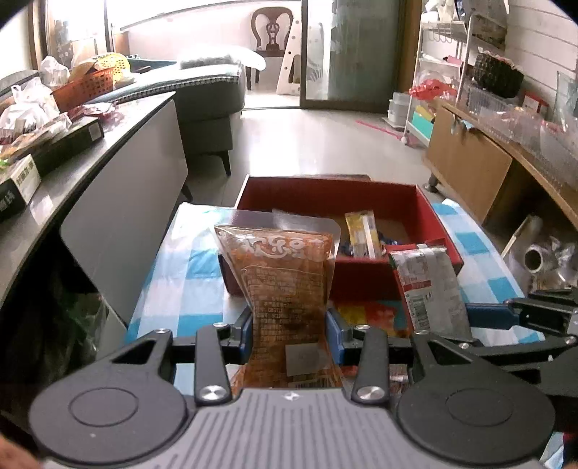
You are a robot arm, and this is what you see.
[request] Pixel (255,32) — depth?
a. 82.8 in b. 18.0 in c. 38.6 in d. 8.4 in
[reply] a
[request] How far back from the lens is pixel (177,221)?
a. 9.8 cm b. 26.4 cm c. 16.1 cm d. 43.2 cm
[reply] d
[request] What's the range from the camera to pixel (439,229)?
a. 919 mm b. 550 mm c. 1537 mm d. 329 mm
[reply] d
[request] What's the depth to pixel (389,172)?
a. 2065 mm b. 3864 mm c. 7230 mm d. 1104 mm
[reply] d
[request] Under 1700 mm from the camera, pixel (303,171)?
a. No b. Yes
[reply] b
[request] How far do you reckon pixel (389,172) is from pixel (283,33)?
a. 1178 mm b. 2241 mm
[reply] b
